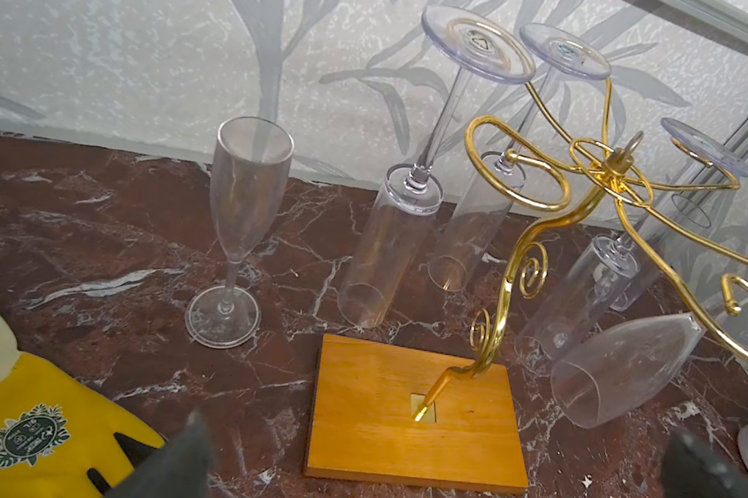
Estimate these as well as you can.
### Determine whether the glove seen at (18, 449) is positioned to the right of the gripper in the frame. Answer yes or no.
no

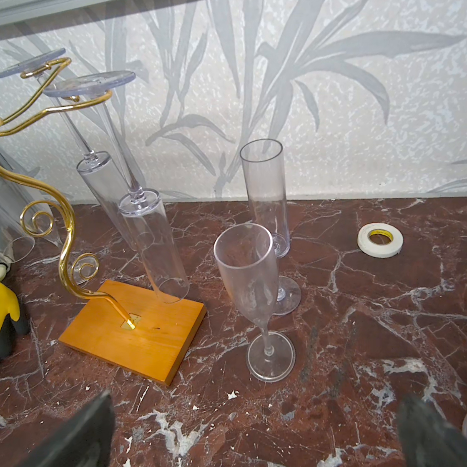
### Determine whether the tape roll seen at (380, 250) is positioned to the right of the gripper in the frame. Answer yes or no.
yes

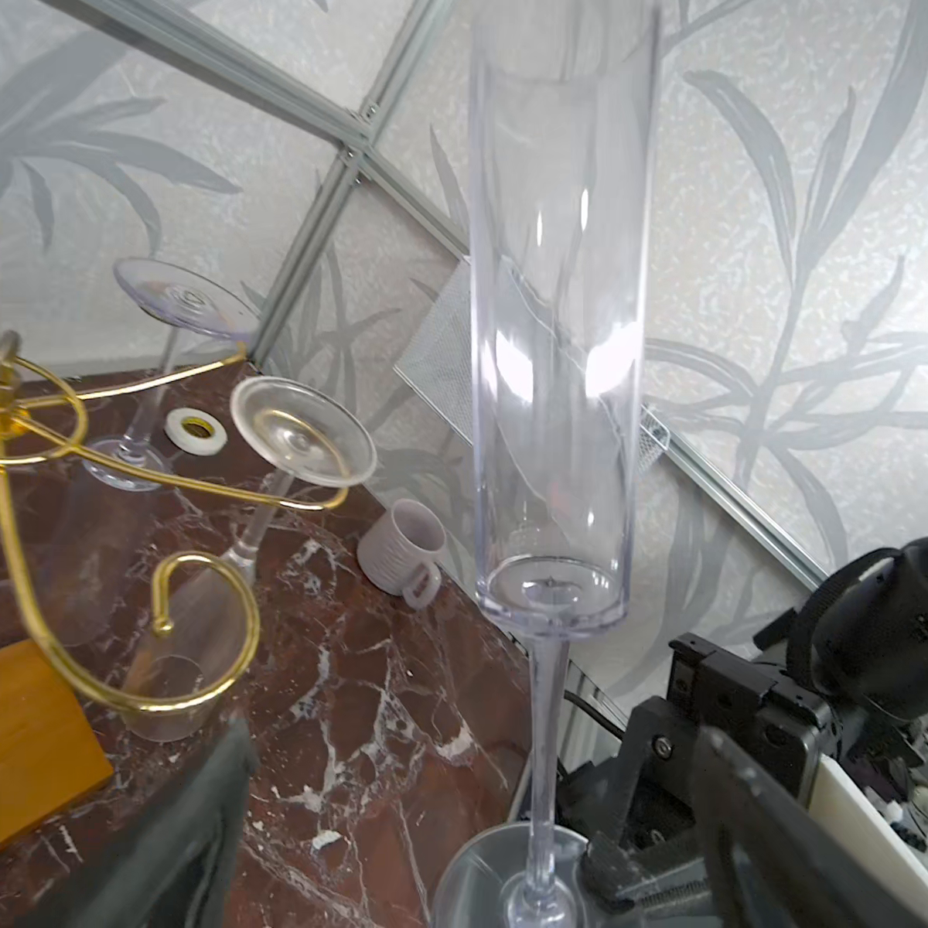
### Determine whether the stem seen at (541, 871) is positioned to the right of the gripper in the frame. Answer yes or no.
yes

